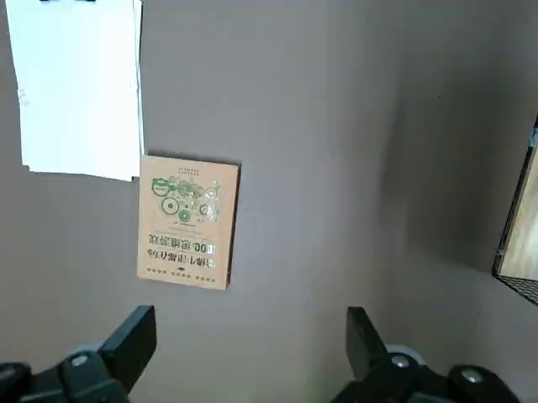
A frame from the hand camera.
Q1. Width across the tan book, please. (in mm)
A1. Something like 172 millimeters.

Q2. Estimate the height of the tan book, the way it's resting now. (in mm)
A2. Its top is 16 millimeters up.

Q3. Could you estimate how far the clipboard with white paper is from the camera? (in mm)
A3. Depth: 553 millimeters.

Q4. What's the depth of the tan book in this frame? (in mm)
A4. Maybe 575 millimeters.

